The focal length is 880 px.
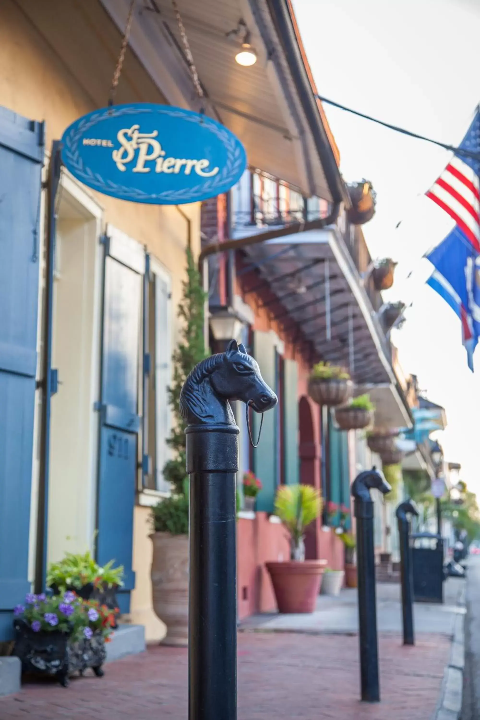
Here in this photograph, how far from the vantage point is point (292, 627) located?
937 centimetres

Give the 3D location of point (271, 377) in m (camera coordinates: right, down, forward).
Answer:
(0.42, 0.24, 11.95)

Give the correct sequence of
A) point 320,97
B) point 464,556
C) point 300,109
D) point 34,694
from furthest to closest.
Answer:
point 464,556
point 300,109
point 320,97
point 34,694

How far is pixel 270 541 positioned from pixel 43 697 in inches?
314

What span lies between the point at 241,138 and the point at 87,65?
216 centimetres

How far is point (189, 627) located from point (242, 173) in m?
3.45

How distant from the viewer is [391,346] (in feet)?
62.6

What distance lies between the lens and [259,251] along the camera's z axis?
11508 mm

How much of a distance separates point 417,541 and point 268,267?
37.5 meters

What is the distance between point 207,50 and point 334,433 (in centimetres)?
1240

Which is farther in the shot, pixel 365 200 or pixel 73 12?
pixel 365 200

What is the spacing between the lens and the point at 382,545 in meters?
31.3

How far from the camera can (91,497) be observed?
22.1 feet

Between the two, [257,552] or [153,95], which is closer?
[153,95]

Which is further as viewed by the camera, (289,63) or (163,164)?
(289,63)

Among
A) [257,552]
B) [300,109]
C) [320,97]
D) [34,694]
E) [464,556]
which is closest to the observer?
[34,694]

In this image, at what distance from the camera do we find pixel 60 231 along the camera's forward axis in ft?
23.3

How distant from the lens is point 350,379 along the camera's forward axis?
1435 centimetres

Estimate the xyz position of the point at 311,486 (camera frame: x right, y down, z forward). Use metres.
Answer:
(1.33, 2.36, 16.53)

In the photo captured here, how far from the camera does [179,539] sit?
23.5 ft

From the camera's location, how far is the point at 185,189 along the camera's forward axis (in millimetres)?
5277

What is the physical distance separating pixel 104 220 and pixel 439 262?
315cm

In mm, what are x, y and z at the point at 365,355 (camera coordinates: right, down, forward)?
(2460, -87, 17391)
